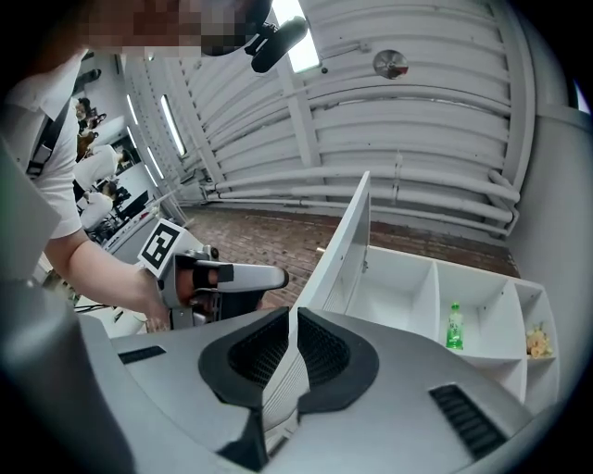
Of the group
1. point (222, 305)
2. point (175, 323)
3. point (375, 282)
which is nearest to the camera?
point (175, 323)

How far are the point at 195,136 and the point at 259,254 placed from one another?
2355mm

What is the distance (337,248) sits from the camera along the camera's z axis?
18.5 centimetres

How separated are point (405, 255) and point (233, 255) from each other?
1.232 m

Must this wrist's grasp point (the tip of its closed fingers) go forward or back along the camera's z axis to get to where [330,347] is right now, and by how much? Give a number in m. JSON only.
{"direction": "back", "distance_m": 0.039}

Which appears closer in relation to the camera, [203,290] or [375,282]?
[203,290]

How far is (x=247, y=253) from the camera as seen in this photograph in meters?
1.180

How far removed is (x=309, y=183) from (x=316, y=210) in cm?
28.5

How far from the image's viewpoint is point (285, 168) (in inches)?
63.32

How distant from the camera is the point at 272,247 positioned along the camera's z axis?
45.57 inches

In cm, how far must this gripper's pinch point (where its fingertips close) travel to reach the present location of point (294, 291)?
74.6

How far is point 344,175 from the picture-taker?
3.140 ft

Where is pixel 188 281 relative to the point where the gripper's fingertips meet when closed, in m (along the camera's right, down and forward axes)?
(-0.114, -0.004, 0.027)

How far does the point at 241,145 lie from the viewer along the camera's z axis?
1.692 meters

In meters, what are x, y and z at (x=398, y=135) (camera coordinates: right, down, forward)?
(0.850, -0.842, 0.824)

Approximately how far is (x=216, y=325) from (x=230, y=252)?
4.294ft

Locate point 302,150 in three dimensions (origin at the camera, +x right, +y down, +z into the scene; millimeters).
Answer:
(76, -816, 1160)

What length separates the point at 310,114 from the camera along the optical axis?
1040 millimetres

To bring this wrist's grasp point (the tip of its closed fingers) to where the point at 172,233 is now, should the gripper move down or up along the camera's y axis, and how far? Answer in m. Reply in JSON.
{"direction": "up", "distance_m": 0.059}

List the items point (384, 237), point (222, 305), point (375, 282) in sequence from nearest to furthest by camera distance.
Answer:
point (222, 305) → point (375, 282) → point (384, 237)

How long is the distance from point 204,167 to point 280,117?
2100 millimetres

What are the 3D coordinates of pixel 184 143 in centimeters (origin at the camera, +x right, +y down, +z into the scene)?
(-206.6, -181.8, 192.8)

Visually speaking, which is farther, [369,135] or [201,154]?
[201,154]

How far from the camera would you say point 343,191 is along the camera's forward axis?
1.042 meters

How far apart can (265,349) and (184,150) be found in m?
3.044

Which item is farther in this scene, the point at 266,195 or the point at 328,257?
the point at 266,195

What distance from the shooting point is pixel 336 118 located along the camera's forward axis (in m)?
0.989
